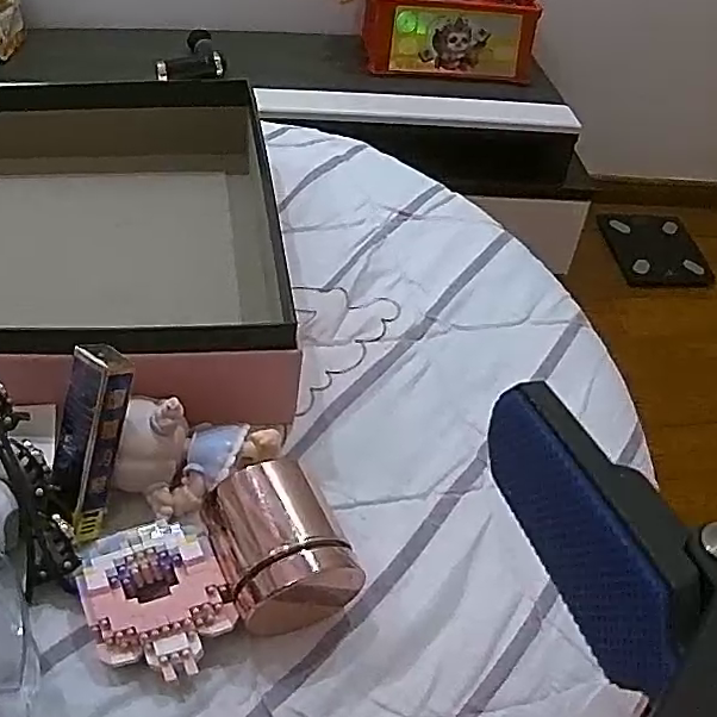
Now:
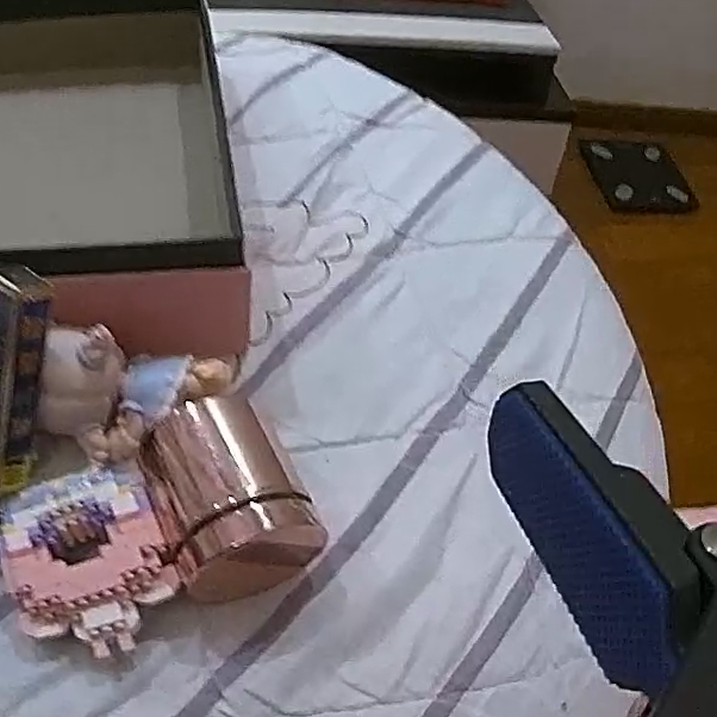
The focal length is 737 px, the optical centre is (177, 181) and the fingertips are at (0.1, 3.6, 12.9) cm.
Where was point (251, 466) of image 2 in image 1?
[301, 518]
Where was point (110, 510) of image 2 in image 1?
[178, 555]
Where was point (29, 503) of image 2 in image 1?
[106, 549]
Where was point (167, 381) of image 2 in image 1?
[226, 447]
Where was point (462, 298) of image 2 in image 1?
[480, 378]
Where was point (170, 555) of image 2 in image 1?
[231, 594]
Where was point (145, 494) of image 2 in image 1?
[209, 542]
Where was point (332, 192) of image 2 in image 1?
[368, 279]
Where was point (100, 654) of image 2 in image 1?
[168, 678]
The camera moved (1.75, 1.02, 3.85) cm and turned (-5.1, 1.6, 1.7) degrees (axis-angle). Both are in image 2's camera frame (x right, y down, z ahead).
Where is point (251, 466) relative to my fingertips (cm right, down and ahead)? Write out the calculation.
Same point in image 1: (301, 518)
Lens distortion: too large to triangulate
Estimated depth ≈ 20.2 cm
Right of the camera ≈ 2.1 cm
Down from the camera ≈ 8.3 cm
Offset = (right, down, depth) − fingertips = (2.1, 8.3, 20.2) − (0.1, 3.6, 12.9) = (2.0, 4.7, 7.3) cm
Is that point where the fingertips would close? no
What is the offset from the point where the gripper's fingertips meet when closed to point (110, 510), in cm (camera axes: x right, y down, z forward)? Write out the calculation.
Same point in image 1: (178, 555)
Lens distortion: too large to triangulate
Estimated depth ≈ 20.8 cm
Right of the camera ≈ -2.1 cm
Down from the camera ≈ 10.0 cm
Offset = (right, down, depth) − fingertips = (-2.1, 10.0, 20.8) − (0.1, 3.6, 12.9) = (-2.2, 6.4, 7.9) cm
Is that point where the fingertips would close? no
